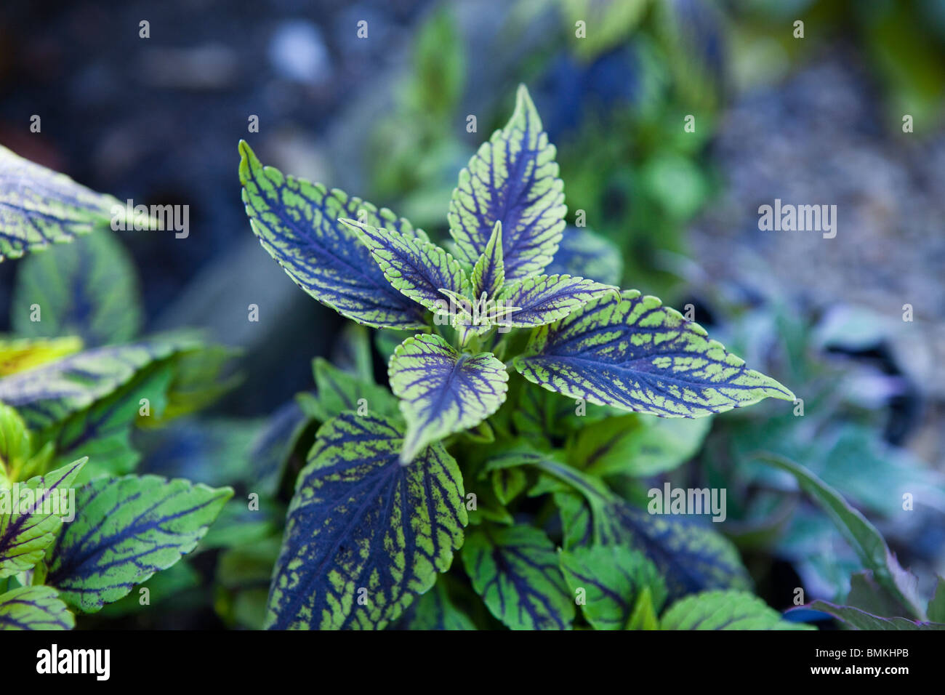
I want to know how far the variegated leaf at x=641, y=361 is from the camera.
~281mm
